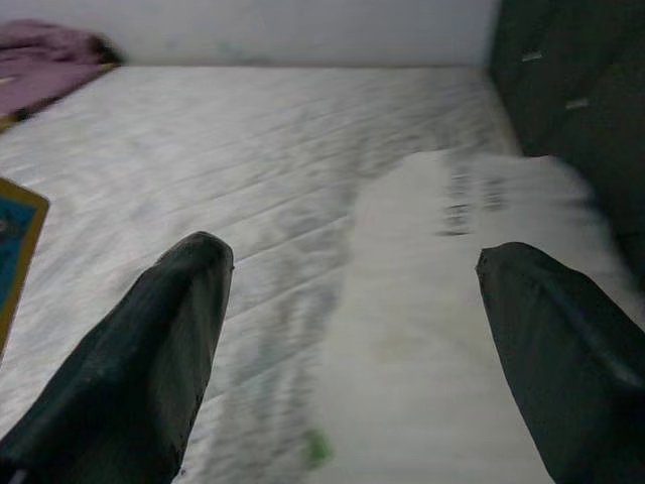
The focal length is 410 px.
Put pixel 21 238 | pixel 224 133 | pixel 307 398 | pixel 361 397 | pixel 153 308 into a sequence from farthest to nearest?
pixel 224 133 > pixel 307 398 > pixel 361 397 > pixel 21 238 > pixel 153 308

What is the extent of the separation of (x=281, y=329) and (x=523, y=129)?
24.81 inches

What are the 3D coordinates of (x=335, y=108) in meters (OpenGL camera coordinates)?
(0.032, 0.343, -1.083)

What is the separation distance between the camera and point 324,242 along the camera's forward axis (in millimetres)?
689

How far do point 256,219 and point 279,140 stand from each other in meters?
0.298

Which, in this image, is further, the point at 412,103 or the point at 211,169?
the point at 412,103

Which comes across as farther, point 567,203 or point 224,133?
point 224,133

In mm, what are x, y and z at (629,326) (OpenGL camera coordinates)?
(49, -14, -66)

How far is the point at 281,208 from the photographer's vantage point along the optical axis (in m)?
0.765

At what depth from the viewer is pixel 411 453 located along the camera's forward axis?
303 mm

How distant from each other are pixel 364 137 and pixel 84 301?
655 mm

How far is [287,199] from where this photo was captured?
78.6 cm

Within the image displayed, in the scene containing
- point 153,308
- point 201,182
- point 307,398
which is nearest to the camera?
point 153,308

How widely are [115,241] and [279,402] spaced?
43.5cm

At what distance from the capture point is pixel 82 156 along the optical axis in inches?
37.93

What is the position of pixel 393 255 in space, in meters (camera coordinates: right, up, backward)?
(0.079, -0.020, -0.462)

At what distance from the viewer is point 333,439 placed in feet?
1.150

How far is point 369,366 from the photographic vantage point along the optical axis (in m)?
0.373

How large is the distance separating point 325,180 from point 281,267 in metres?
0.252

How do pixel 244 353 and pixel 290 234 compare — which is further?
pixel 290 234

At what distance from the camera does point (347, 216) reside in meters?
0.738

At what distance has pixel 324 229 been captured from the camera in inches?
28.11

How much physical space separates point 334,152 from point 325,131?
0.104 metres
